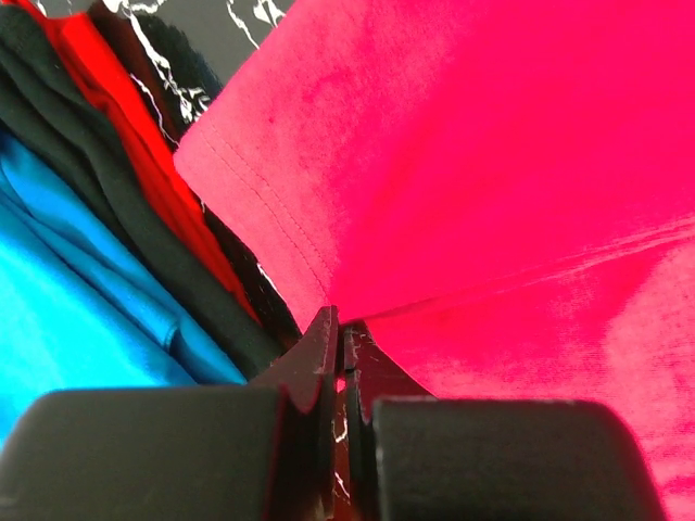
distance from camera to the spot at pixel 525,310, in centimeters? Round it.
approx. 13 cm

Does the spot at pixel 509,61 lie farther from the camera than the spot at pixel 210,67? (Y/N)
N

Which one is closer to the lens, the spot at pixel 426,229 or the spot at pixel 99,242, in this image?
the spot at pixel 426,229

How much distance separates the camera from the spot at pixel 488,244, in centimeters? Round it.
approx. 12 cm

